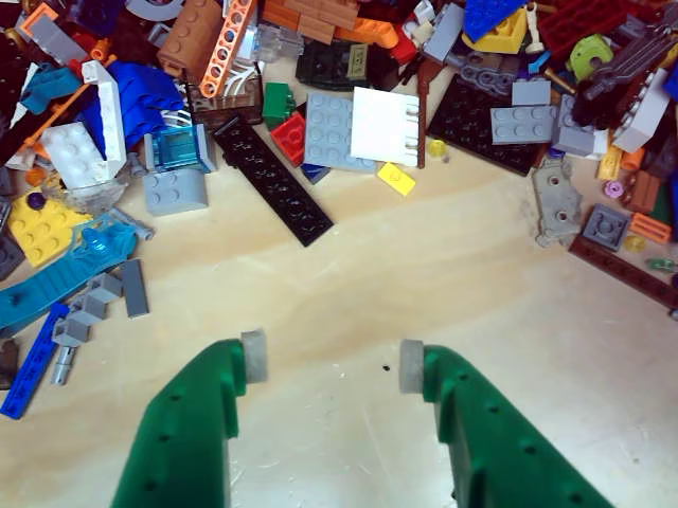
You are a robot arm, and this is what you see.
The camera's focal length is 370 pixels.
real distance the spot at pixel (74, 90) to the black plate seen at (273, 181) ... 0.11 m
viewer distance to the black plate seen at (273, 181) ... 0.20 m
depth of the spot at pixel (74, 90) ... 0.18 m
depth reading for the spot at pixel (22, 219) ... 0.20 m
